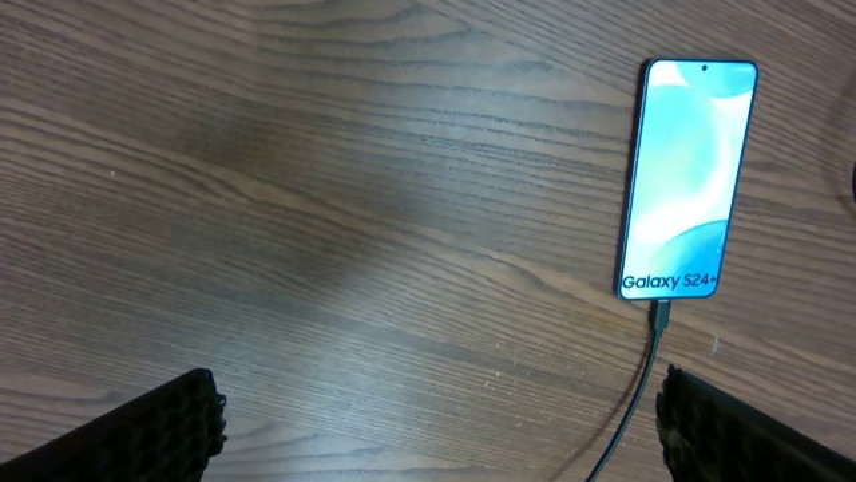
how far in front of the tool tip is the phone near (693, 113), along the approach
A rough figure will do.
roughly 21 centimetres
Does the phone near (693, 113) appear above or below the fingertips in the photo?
above
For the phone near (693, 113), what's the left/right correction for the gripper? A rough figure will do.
17 centimetres right
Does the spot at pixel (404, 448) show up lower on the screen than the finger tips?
yes
